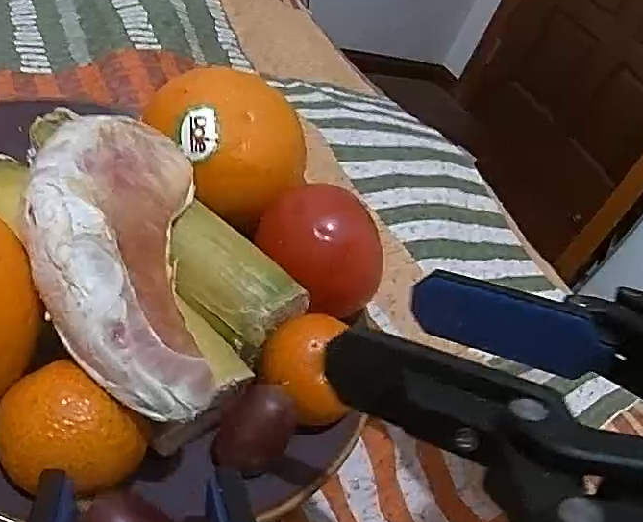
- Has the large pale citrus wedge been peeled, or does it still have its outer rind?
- It has been peeled, showing white pith and pinkish flesh.
- Estimate how far from the lens the red tomato located at (322, 252) is. I need it in cm.
- Approx. 19.5 centimetres.
- distance from the spot at (143, 333) to the peeled pomelo wedge located at (120, 285), in cm?
- Approx. 1.2 centimetres.
- Pick the farther one: the spot at (146, 410) or the spot at (400, 332).
- The spot at (400, 332).
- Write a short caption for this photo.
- Gripper beside a plate of mixed fruit
- Give the depth of the peeled pomelo wedge located at (120, 285) relative to the camera. I need it in cm.
- Approx. 12.3 centimetres.
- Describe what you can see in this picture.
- A dark plate piled with produce sits on a surface covered by a patterned cloth with green, white and orange stripes. It holds oranges, a red tomato, a pale peeled citrus wedge, green stalk pieces and dark grape-like fruit. Black and blue gripper fingers reach in from the right, and a brown door is in the background.
